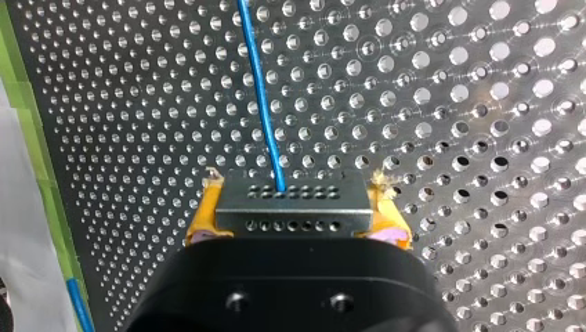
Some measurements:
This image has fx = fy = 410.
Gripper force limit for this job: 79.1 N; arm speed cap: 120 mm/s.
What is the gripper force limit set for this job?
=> 79.1 N
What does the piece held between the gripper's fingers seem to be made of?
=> It seems to be made of grey metal.
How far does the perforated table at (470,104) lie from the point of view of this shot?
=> 22.9 cm
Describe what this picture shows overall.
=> A black gripper with yellow-orange fingertips is holding a grey piece with rows of small holes. A blue cable runs up from the piece across a surface full of holes. Green tape and a pale area are visible along the left side.
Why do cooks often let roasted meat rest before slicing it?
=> Resting helps the meat hold on to more of its juices when it is cut.
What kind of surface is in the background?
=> A shiny metal surface full of holes
